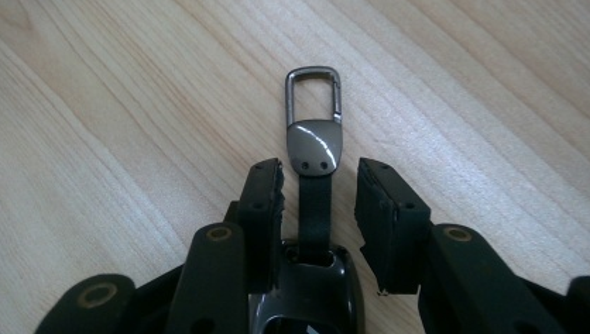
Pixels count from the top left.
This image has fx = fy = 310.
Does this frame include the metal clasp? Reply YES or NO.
YES

